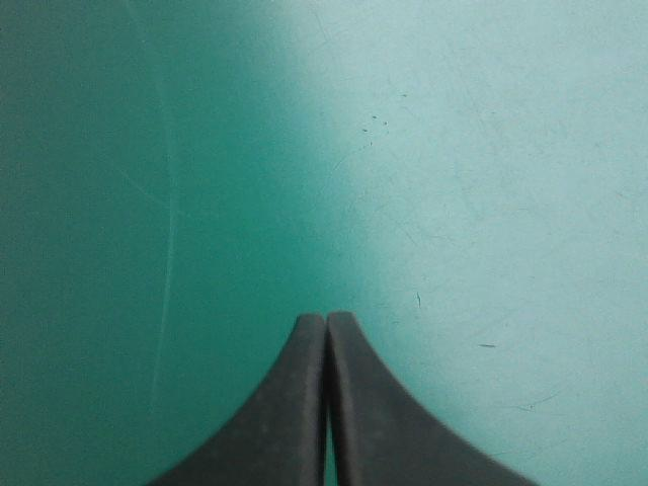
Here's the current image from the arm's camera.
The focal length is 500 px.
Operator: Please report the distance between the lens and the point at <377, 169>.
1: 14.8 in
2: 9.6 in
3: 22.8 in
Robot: 1
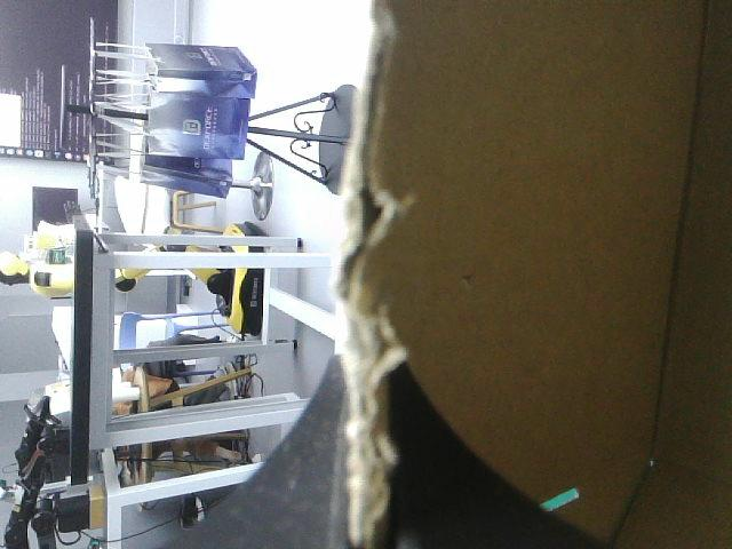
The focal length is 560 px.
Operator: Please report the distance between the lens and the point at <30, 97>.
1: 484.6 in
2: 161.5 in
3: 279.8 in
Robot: 2
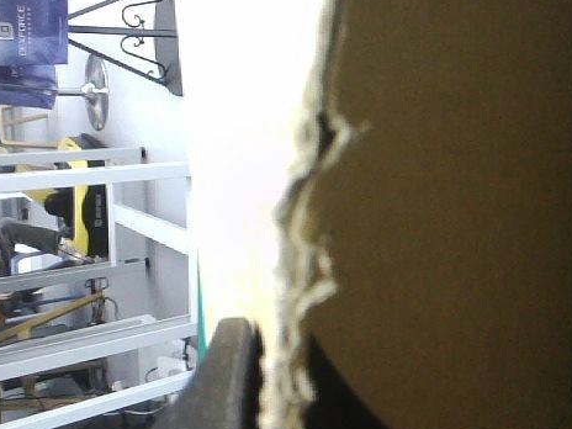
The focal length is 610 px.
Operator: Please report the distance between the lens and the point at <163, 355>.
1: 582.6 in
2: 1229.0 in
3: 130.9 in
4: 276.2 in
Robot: 3
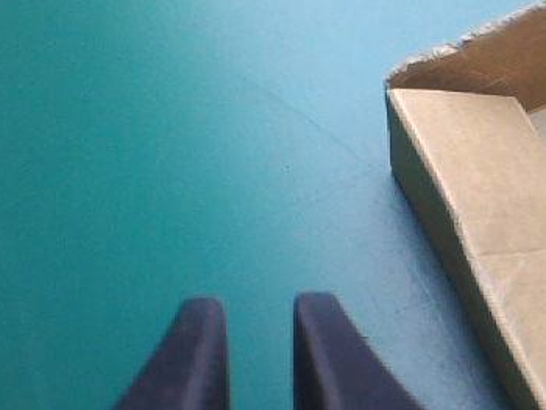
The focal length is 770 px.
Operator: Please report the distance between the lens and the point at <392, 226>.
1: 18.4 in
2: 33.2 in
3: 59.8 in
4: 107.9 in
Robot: 1
